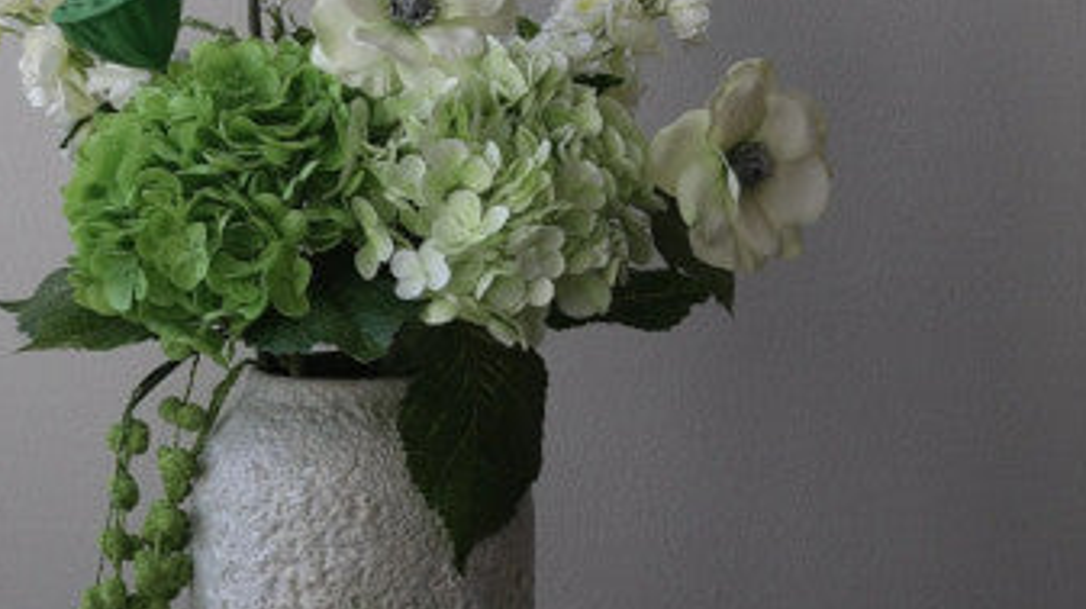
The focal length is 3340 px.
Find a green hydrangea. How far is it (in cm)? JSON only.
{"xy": [214, 191], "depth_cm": 165.0}
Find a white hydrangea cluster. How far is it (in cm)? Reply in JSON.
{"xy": [504, 194], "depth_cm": 162.9}
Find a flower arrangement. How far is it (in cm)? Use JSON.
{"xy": [343, 220], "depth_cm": 166.5}
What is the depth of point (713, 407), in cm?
226.3
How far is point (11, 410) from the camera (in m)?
2.274
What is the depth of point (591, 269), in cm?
167.1
